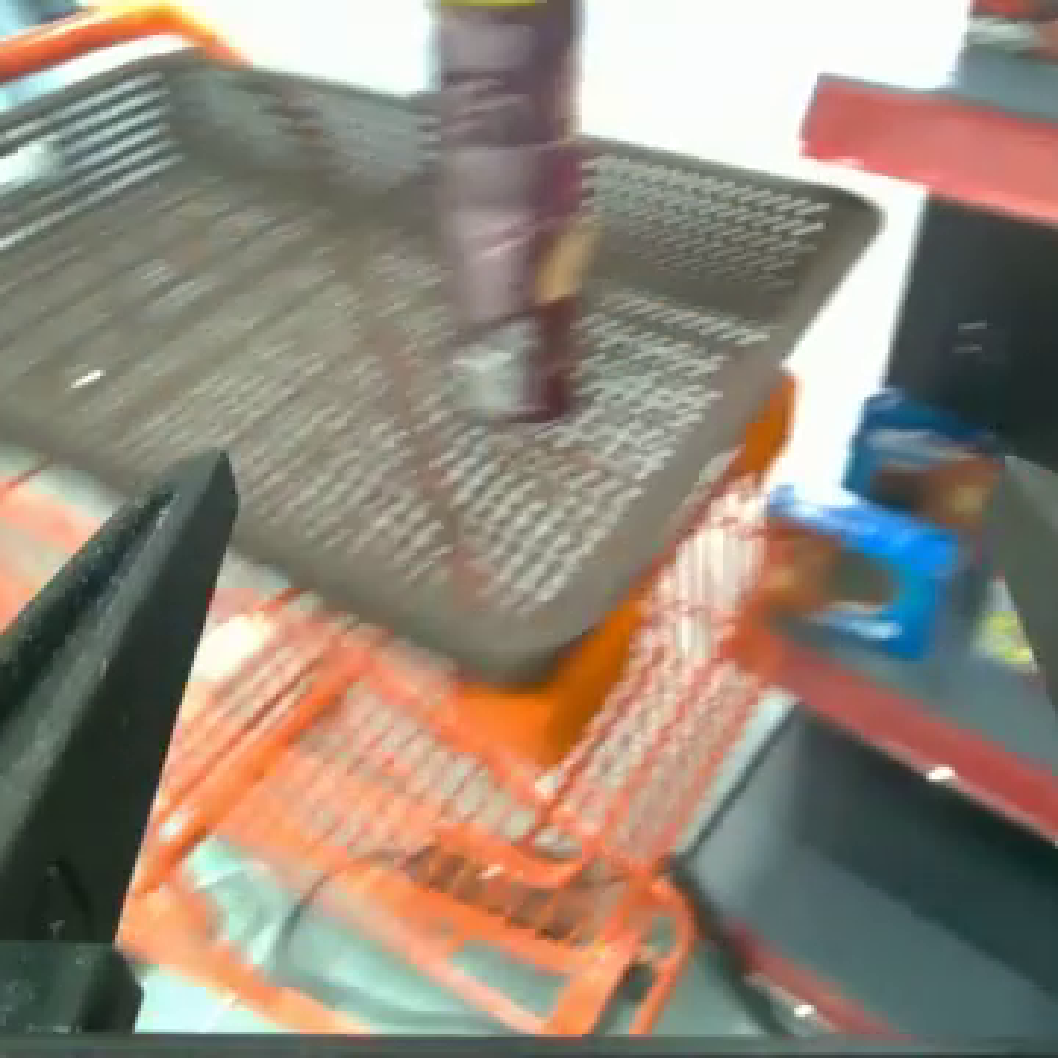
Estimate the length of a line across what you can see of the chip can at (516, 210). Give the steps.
True size: about 5.7 cm
Opposite edges: (440, 214), (581, 207)
Size in the image = sqrt((581 - 440)^2 + (214 - 207)^2) = 141 px
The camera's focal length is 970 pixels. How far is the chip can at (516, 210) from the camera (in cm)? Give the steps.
Distance = focal length * true size / size in the image = 970 * 5.7 / 141 = 39.2 cm
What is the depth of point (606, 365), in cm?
51.6
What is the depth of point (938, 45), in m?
0.495
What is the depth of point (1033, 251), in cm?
66.4
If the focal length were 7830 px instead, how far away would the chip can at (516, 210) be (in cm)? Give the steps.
Distance = focal length * true size / size in the image = 7830 * 5.7 / 141 = 316.5 cm
